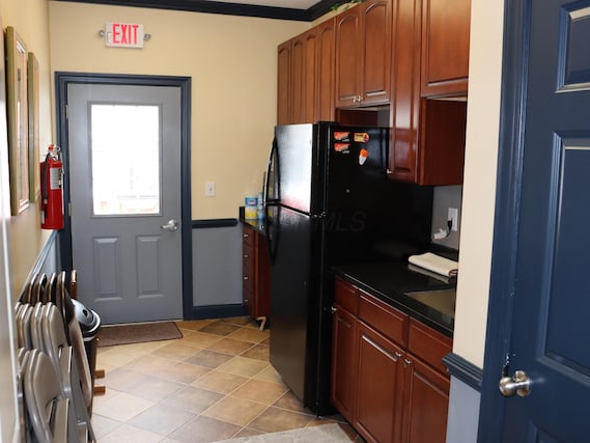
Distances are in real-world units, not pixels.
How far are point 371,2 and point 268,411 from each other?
2428 mm

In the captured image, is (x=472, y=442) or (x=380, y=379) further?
(x=380, y=379)

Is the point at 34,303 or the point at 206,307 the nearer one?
the point at 34,303

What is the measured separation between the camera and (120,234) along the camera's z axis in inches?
188

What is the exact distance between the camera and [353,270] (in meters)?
3.10

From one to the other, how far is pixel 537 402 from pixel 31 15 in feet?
9.81

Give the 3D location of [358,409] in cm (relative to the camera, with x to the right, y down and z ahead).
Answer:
(33, 97, 299)

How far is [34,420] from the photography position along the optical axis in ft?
4.23

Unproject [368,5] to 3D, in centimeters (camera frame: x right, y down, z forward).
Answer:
(42, -123, 329)

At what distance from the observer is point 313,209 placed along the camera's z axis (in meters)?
3.13

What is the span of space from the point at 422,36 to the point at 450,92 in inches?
14.2

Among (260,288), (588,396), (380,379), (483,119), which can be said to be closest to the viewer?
(588,396)

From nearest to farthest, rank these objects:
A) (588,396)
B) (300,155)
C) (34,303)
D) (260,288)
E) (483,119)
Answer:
(588,396)
(483,119)
(34,303)
(300,155)
(260,288)

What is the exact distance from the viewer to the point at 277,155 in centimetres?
372

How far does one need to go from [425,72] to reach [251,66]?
2485 mm

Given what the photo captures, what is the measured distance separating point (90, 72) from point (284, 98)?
1.53 m

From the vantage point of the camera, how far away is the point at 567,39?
1424mm

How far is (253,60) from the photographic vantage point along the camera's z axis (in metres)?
4.92

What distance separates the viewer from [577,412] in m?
1.43

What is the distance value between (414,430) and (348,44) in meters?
2.27

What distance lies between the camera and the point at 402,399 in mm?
2561

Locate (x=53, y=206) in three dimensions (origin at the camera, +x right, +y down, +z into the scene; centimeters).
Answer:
(-128, -8, 307)

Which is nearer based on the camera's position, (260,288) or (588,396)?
(588,396)
